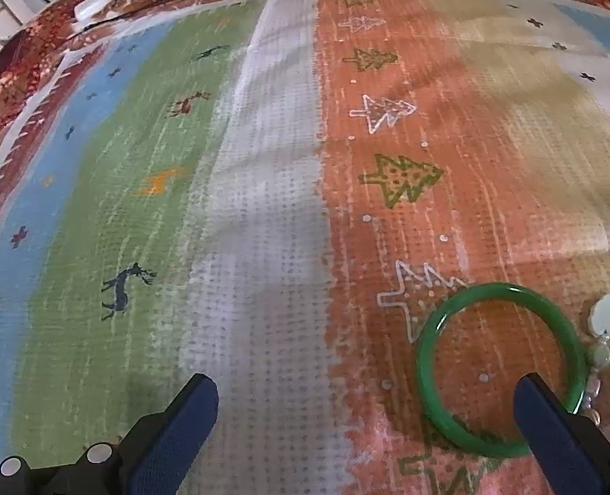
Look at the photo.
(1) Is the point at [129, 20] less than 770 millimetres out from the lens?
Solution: yes
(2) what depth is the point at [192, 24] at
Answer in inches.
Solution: 14.6 inches, roughly.
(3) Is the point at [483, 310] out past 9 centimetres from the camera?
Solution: yes
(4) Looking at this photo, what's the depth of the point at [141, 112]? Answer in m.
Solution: Looks like 0.267 metres.
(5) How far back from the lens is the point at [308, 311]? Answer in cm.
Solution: It's about 15.0 centimetres away.
